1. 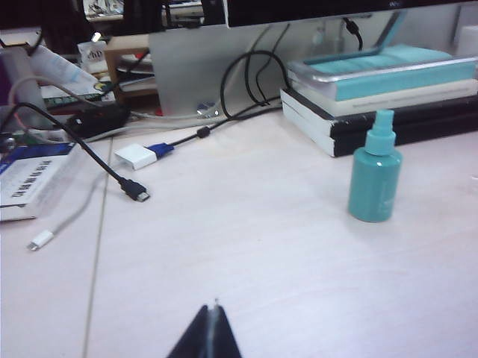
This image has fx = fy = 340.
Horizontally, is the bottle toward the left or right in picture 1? right
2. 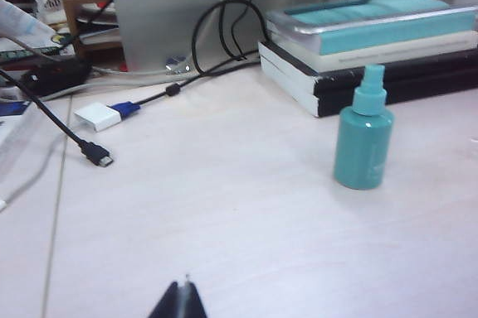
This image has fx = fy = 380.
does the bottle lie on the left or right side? right
